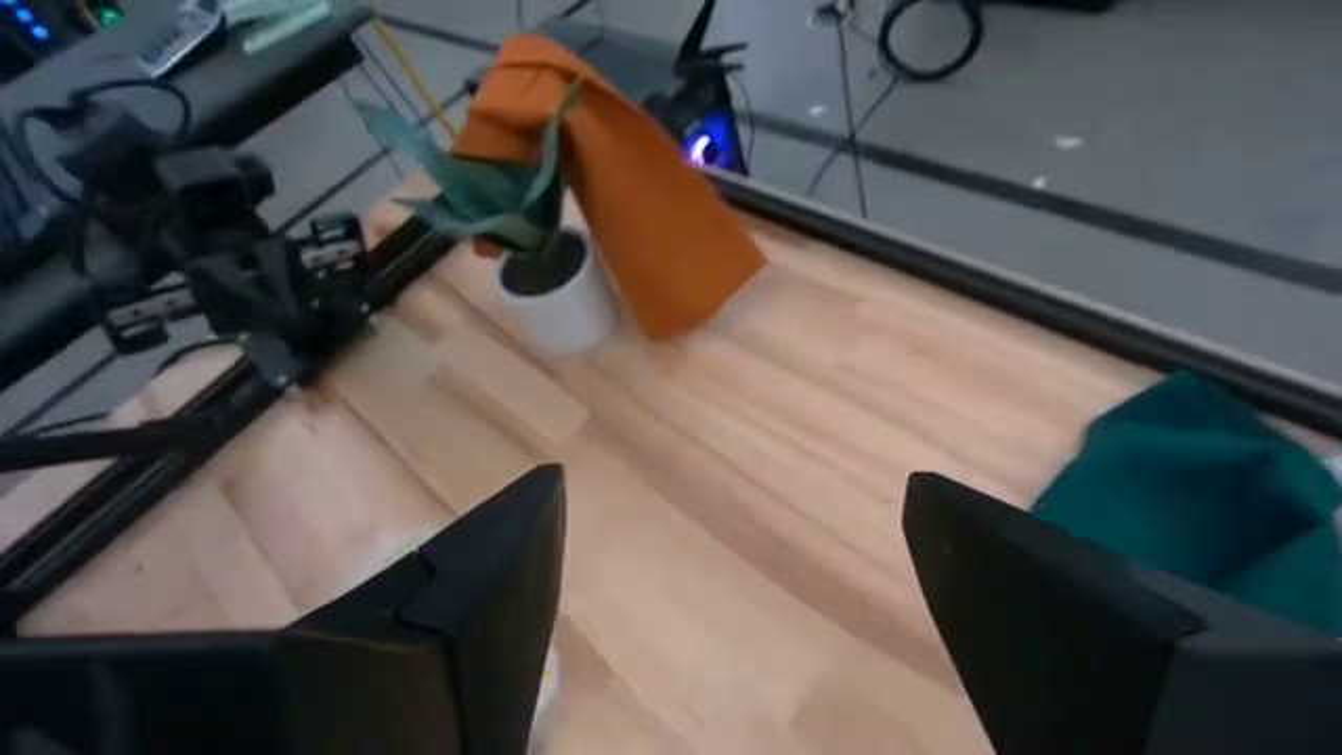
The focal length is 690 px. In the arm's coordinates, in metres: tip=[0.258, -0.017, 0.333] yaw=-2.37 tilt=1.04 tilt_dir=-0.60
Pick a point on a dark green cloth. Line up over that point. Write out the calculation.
Dark green cloth: pixel (1189, 489)
Going straight down, the gripper lands: below the picture
Gap right in the picture ~ 0.195 m
Gap up in the picture ~ 0.135 m
Picture right, in the arm's axes = (cos(yaw), sin(yaw)) = (cos(-2.37), sin(-2.37)) = (-0.717, -0.697)
Picture up, in the arm's axes = (-sin(yaw), cos(yaw)) = (0.697, -0.717)
Move = gap right * picture right + gap up * picture up = 0.195 * (-0.717, -0.697) + 0.135 * (0.697, -0.717) = (-0.046, -0.233) m
New position = tip + move = (0.258, -0.017) + (-0.046, -0.233) = (0.212, -0.250) m
Length of the move = sqrt((-0.046)**2 + (-0.233)**2) = 0.237 m
Lined up before moving (within 0.02 m)? 0.237 >= 0.02, so no
